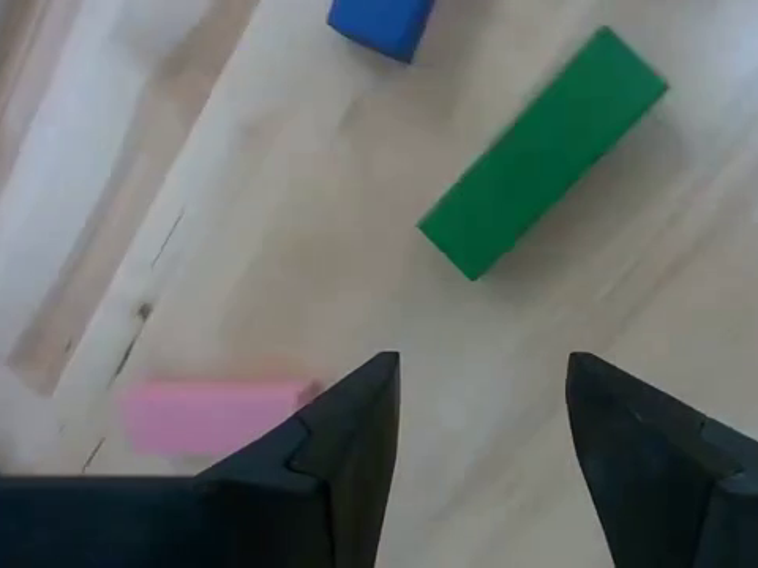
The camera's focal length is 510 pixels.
To place the blue-purple block at <384, 24> at the pink block at <210, 414>, the robot would have to move it horizontally to the left in the image.
compared to the green block at <542, 152>, the pink block at <210, 414> is more to the left in this shot.
The way the green block at <542, 152> must go, vertically in the frame, to land at the pink block at <210, 414> is down.
Considering only the image's vertical axis, the way the blue-purple block at <384, 24> lies from the pink block at <210, 414> is up.
